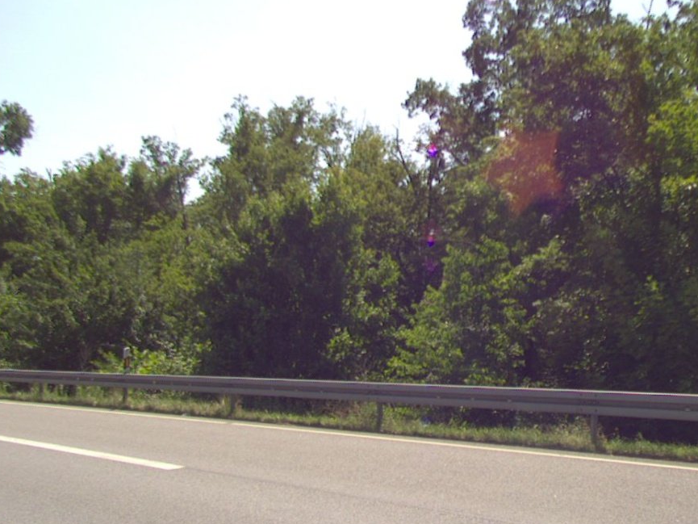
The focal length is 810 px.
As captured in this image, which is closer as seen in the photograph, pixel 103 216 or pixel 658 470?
pixel 658 470

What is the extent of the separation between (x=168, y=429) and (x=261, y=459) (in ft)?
14.6

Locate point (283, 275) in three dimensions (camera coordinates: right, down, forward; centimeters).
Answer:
(-162, 35, 2085)

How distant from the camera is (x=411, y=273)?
31.9 metres

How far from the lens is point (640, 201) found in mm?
17255

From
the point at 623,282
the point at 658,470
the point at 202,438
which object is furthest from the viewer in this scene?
the point at 623,282

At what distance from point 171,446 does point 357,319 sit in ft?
30.9

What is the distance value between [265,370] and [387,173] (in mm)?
16300

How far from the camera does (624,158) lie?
648 inches

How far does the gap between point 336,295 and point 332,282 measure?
0.32 m

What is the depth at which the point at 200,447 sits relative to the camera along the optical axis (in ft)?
37.9

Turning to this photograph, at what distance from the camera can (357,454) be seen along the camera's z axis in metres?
10.4

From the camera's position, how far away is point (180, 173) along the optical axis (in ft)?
152

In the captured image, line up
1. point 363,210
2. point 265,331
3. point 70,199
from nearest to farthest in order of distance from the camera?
point 265,331 < point 363,210 < point 70,199

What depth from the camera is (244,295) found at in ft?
68.7

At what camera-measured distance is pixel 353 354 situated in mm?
21690

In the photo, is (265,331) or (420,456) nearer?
(420,456)

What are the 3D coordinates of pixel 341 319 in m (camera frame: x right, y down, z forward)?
(-0.15, 1.40, 20.28)

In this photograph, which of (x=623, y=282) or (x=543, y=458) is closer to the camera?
(x=543, y=458)

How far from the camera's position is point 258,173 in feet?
128

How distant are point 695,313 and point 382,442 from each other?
659cm

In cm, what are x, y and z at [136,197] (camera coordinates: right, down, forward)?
(-1129, -332, 4501)

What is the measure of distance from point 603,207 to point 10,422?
12918 mm
